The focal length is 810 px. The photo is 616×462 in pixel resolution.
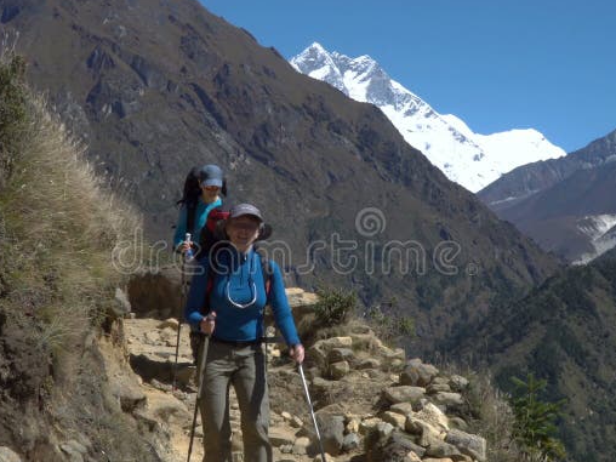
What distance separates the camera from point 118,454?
5555 mm

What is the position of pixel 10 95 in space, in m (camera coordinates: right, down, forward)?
(-2.47, -1.13, 6.66)

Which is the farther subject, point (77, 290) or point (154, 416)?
point (154, 416)

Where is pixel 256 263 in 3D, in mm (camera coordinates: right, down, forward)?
(-386, 245, 6012)

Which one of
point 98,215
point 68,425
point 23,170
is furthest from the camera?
point 98,215

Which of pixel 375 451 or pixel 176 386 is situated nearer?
pixel 375 451

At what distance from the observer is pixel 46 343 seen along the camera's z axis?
16.8ft

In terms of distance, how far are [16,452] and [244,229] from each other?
2.19 meters

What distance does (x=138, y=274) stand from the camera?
13221 mm

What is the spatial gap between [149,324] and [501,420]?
5846 millimetres

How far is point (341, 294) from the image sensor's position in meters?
12.9

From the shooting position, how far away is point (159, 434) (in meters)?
7.52

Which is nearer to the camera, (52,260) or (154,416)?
(52,260)

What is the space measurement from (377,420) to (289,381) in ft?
6.29

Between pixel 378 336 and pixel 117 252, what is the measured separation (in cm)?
523

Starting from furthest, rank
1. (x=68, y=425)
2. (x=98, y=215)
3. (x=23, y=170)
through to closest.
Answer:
1. (x=98, y=215)
2. (x=23, y=170)
3. (x=68, y=425)

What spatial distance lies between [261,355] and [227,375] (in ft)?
1.02

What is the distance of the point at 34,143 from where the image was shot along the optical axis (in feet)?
22.4

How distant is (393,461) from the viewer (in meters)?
7.77

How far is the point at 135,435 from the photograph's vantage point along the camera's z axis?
20.3ft

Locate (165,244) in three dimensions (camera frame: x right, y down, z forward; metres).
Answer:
(-2.64, 0.25, 14.85)

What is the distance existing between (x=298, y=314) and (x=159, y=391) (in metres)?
3.89

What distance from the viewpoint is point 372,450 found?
8268mm
